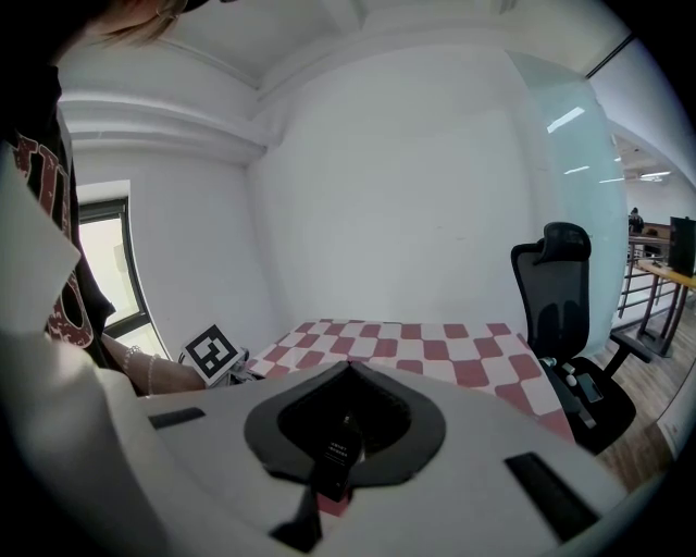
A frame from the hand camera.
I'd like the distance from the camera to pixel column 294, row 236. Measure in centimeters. That's 128.9cm.
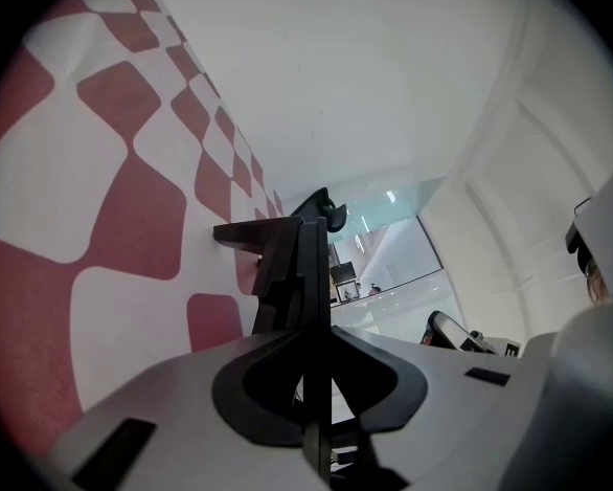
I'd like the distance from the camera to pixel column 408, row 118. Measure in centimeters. That's 79.1cm.
